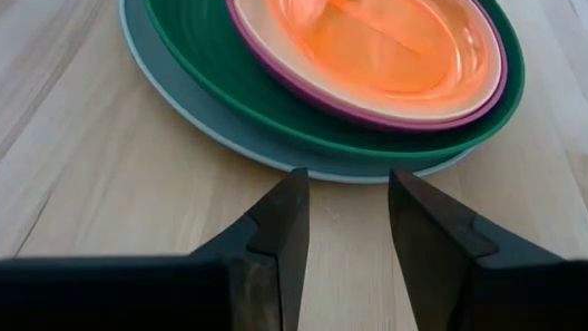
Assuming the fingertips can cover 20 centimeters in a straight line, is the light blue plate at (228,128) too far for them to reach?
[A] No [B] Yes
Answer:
[A] No
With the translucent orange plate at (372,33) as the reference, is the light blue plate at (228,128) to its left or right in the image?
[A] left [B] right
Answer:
[A] left
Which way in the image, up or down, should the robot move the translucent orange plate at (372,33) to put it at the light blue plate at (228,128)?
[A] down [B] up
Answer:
[A] down
